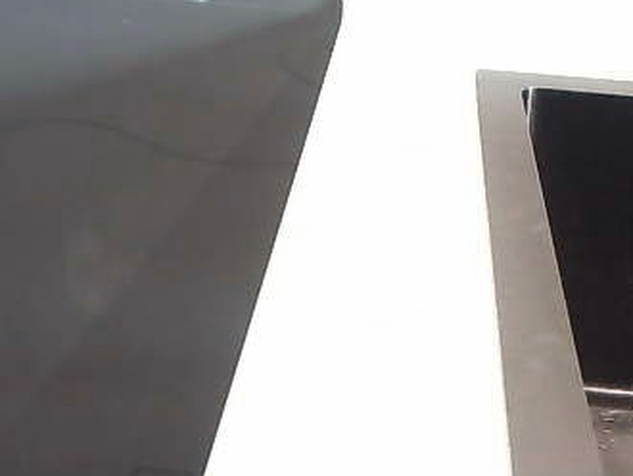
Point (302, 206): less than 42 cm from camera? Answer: Yes.
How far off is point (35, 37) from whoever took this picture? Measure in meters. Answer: 0.639 m.
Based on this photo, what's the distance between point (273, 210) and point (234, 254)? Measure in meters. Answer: 0.053 m.
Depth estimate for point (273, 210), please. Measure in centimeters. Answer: 69.1 cm.
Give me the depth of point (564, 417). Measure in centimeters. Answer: 23.9 cm.
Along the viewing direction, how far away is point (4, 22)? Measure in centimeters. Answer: 63.5 cm.
